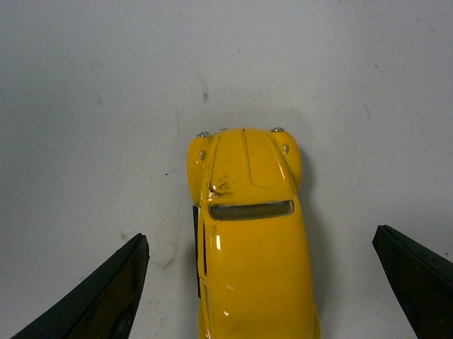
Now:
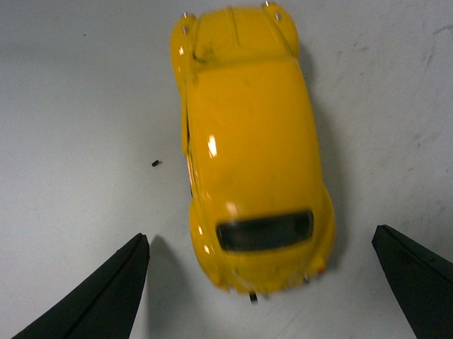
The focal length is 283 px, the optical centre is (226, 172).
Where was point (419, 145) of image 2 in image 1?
out of view
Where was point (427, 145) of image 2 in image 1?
out of view
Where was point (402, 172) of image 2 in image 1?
out of view
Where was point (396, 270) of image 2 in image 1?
on the gripper
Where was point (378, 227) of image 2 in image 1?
on the gripper
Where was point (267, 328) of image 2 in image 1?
out of view
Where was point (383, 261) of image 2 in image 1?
on the gripper
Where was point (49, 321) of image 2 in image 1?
on the gripper
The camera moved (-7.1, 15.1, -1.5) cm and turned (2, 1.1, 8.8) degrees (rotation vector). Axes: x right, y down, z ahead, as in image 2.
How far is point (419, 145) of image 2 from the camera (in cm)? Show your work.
Match in image 1: out of view, so can't triangulate
Depth by eye ≈ 11.7 cm
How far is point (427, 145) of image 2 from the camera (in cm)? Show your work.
Match in image 1: out of view, so can't triangulate
Depth by eye ≈ 11.7 cm
